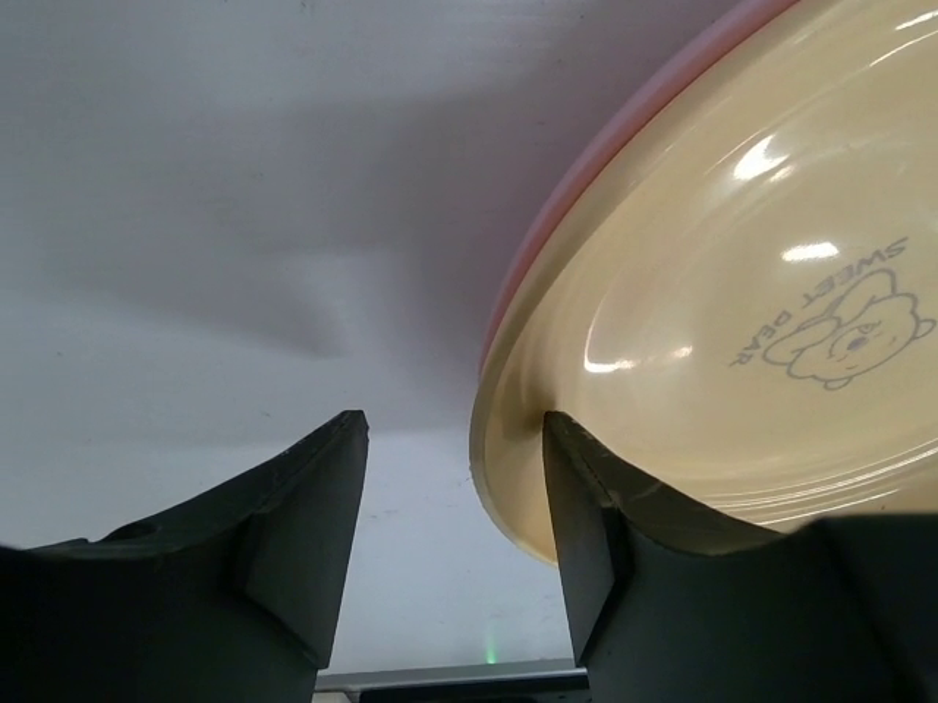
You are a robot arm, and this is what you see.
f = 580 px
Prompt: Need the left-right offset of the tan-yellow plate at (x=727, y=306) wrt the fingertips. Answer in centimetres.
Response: 6.3 right

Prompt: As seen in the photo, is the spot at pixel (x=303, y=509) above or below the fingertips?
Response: below

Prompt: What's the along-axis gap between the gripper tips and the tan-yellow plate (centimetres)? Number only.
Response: 0.9

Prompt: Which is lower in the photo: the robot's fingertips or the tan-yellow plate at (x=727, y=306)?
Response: the robot's fingertips

